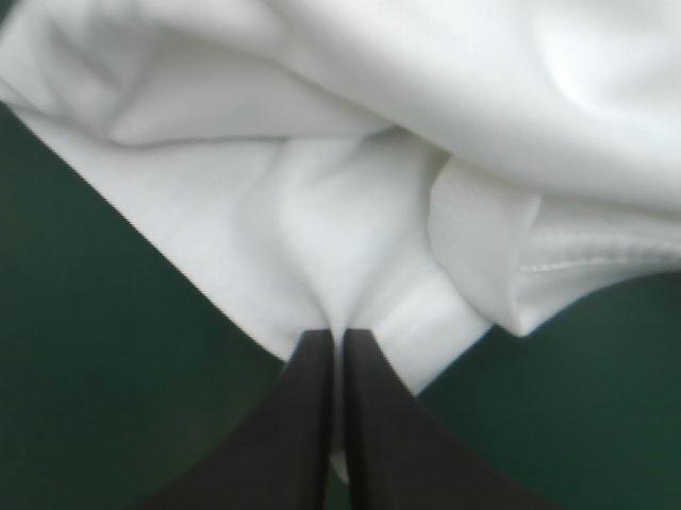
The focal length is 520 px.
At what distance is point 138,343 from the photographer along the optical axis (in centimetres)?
15.4

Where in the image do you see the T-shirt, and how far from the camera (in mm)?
[351,244], 136 mm

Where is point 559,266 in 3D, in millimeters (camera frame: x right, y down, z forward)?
(56, 9, 133)

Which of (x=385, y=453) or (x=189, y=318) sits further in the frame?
(x=189, y=318)

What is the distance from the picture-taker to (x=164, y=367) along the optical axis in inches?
6.06

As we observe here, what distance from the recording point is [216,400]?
0.502 ft

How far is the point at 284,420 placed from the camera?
79mm

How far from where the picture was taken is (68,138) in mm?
147

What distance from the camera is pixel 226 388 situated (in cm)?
15.3

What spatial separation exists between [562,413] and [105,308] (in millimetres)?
133

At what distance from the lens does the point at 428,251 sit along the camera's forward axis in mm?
141

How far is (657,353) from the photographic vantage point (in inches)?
5.71

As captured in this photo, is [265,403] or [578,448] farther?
[578,448]

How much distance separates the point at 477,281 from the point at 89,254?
4.26 inches

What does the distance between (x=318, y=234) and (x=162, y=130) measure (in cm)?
5.0

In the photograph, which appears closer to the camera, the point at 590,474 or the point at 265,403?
the point at 265,403

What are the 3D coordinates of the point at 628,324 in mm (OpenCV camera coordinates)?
(80, 26, 145)

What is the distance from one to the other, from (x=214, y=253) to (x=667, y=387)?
129 millimetres
